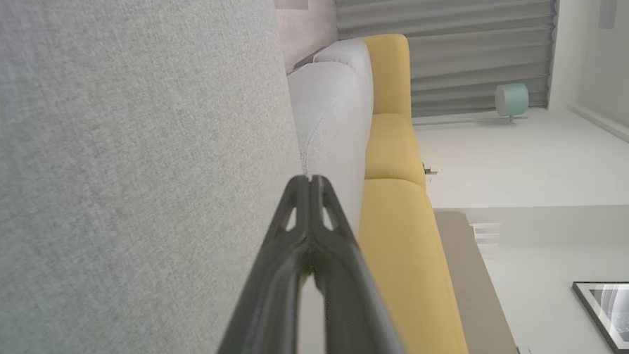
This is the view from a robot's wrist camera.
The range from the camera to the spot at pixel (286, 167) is 375 millimeters.
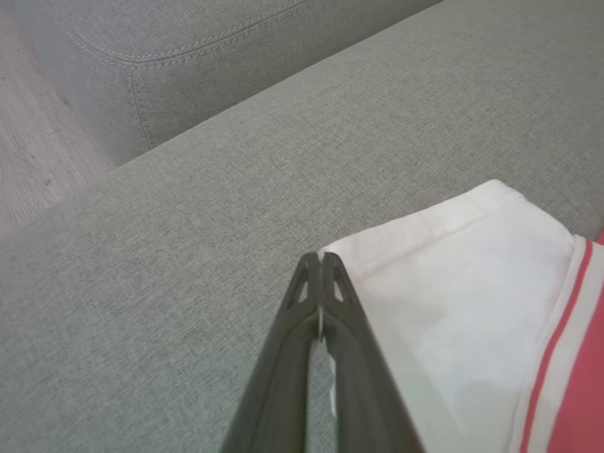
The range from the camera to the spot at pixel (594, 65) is 223 millimeters.
